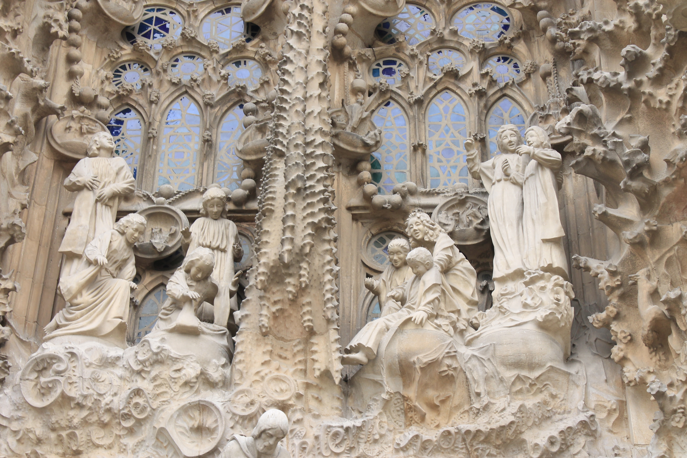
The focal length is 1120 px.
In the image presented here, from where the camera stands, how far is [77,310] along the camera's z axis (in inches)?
351

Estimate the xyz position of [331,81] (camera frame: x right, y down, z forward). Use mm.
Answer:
(-112, -1409, 10703)

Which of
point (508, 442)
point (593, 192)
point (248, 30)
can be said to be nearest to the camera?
point (508, 442)

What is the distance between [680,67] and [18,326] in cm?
569

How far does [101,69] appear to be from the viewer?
11.2 m

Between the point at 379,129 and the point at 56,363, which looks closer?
the point at 56,363

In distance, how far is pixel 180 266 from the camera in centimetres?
923

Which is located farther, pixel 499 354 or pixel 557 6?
pixel 557 6

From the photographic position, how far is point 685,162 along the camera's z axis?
820cm

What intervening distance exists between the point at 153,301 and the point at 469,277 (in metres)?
2.90

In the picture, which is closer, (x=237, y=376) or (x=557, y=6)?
(x=237, y=376)

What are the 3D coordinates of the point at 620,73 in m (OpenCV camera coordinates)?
(2.23, -1.25, 8.98)

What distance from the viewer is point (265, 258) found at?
8.76 m

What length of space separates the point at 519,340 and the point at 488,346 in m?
0.24

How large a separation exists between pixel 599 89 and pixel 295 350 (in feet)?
10.7

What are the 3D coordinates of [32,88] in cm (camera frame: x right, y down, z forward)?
(-272, -123, 978)

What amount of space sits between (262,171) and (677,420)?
410cm

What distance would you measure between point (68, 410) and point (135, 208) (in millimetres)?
2446

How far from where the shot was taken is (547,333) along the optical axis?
848 centimetres

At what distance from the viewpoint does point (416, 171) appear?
1061 cm

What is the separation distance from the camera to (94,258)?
9.05m

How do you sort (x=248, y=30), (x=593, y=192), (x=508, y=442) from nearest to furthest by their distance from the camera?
(x=508, y=442)
(x=593, y=192)
(x=248, y=30)

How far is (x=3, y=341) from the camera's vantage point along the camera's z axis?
8.79 m
